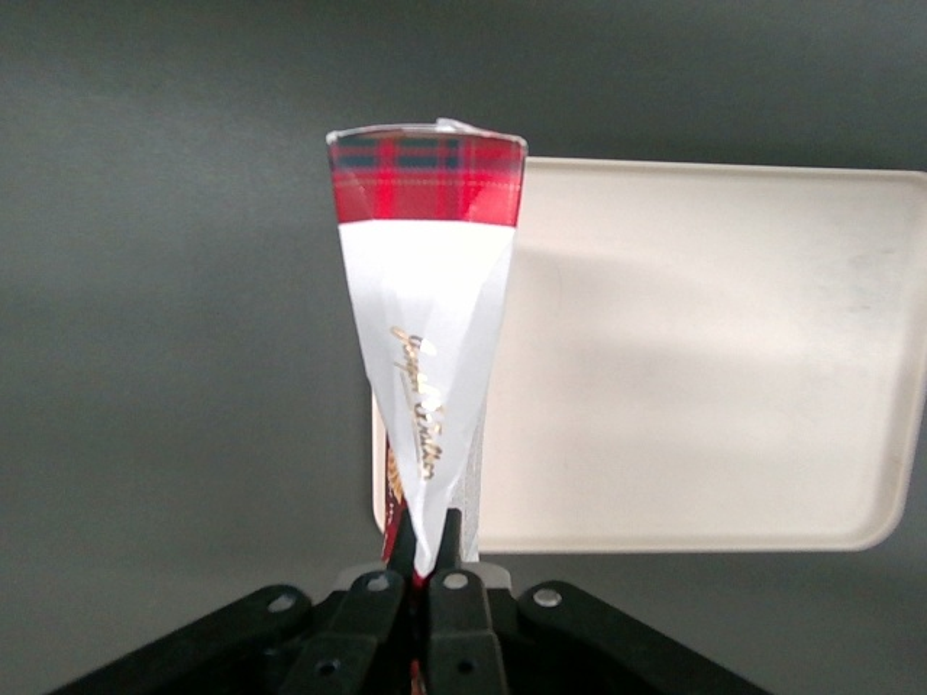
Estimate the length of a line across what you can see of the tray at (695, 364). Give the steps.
Actual size ≈ 27.0 cm
Edge pixels: (699, 550), (714, 165)
Size in the image = √((714 - 699)² + (550 - 165)²) = 385 px
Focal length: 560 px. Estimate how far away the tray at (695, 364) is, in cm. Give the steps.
Depth = focal length × actual size / size in the image = 560 × 27.0 / 385 = 39.3 cm
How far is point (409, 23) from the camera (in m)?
0.337
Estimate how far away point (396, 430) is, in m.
0.125
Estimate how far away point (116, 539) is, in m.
0.394
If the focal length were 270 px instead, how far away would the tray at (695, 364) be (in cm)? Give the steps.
Depth = focal length × actual size / size in the image = 270 × 27.0 / 385 = 18.9 cm
